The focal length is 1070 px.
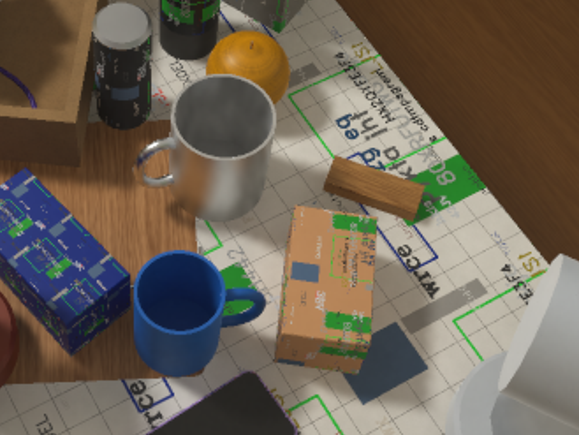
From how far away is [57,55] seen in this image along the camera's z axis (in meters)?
1.05

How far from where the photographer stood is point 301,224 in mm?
925

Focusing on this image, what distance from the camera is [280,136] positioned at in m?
1.04

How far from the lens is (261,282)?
3.161 feet

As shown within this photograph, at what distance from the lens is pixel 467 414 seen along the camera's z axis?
890mm

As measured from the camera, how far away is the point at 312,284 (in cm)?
89.8

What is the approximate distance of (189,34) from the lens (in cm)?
103.8

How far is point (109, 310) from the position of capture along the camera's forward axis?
0.90 meters
